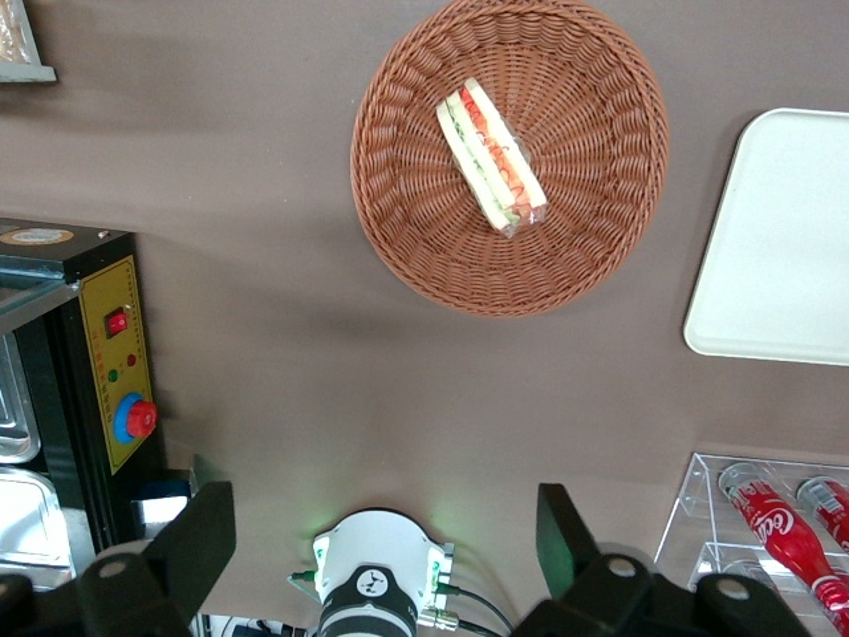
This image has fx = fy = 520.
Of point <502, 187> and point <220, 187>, point <502, 187> is higher.
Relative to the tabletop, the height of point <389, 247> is 5 centimeters.
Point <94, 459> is 13 centimeters above the tabletop.
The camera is 55 centimeters above the tabletop.
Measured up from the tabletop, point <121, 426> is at 9 centimeters.
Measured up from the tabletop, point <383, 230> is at 5 centimeters.
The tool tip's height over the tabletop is 43 centimeters.
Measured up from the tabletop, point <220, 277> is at 0 centimeters.
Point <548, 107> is 2 centimeters above the tabletop.
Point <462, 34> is 4 centimeters above the tabletop.
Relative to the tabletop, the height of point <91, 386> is 12 centimeters.
